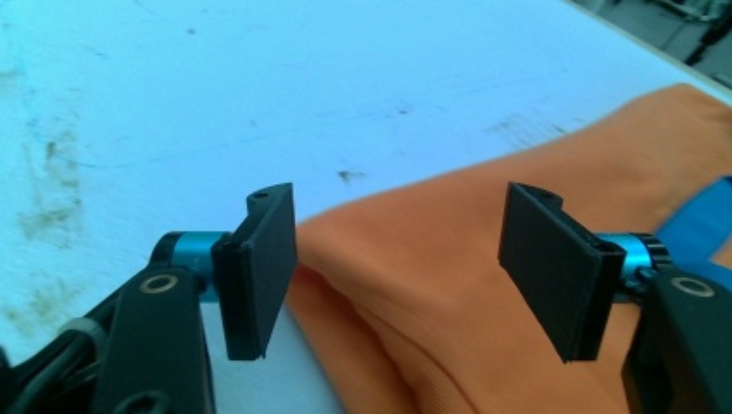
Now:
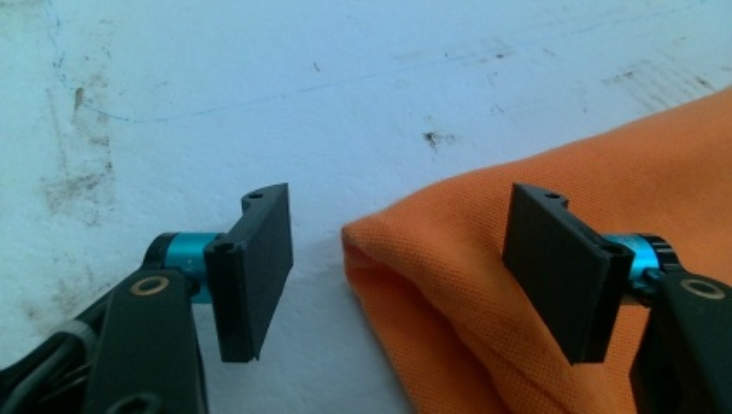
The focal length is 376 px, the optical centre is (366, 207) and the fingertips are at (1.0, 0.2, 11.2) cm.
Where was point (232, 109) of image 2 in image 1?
[182, 156]
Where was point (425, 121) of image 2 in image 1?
[340, 162]
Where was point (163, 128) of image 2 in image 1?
[123, 172]
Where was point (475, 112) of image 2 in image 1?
[382, 155]
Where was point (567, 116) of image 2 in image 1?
[454, 156]
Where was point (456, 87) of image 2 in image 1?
[366, 136]
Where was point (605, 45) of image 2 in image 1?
[487, 103]
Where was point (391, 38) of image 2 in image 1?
[315, 100]
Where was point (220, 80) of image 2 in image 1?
[172, 134]
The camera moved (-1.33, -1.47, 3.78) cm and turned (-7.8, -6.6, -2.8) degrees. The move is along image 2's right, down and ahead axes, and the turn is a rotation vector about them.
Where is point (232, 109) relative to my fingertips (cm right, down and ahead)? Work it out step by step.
Match in image 1: (182, 156)
Lens distortion: small, but the parallax is too slight for a reliable depth
Depth ≈ 14.0 cm
Right of the camera = (x − centre x) × depth ÷ focal length = (232 − 366) × 14.0 ÷ 376 = -5.0 cm
Down from the camera = (y − centre y) × depth ÷ focal length = (109 − 207) × 14.0 ÷ 376 = -3.6 cm
Offset = (right, down, depth) − fingertips = (-5.0, -3.6, 14.0) − (1.0, 0.2, 11.2) = (-6.0, -3.8, 2.8) cm
Between the fingers? no
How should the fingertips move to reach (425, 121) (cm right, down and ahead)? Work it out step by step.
Match in image 1: (340, 162)
Lens distortion: small
Without the rotation = (340, 162) rotated by (7.8, 6.6, 2.8) degrees = (387, 109)
Disparity in x = 387 − 425 = -38 px
Pixels from centre = 387 − 366 = 21 px
Depth = (focal length × move right − pixels from centre × move ahead) ÷ disparity = (376 × (-1.33) − 21 × 3.78) ÷ (-38) = (-500.08 − 79.38) ÷ (-38) = -579.46 ÷ (-38) = 15.2 cm
Right of the camera = (x − centre x) × depth ÷ focal length = (425 − 366) × 15.2 ÷ 376 = 2.4 cm
Down from the camera = (y − centre y) × depth ÷ focal length = (121 − 207) × 15.2 ÷ 376 = -3.5 cm
Offset = (right, down, depth) − fingertips = (2.4, -3.5, 15.2) − (1.0, 0.2, 11.2) = (1.4, -3.7, 4.0) cm
Between the fingers? no
